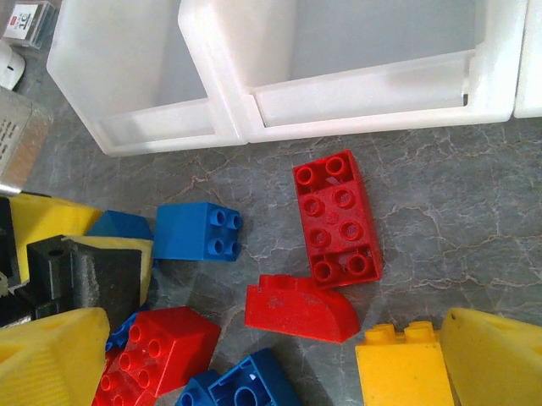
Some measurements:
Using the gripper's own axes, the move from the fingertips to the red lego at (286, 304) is 5 mm to the right, 35 mm down and 44 mm forward.
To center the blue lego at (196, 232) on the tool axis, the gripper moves 43 mm to the left and 22 mm down.
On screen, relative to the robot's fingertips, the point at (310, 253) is higher.
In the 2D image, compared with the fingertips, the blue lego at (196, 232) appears higher.
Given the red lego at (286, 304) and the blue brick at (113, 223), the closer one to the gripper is the red lego.
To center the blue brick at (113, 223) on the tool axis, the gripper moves 107 mm to the left and 37 mm down.
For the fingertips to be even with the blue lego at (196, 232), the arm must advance 87 mm.
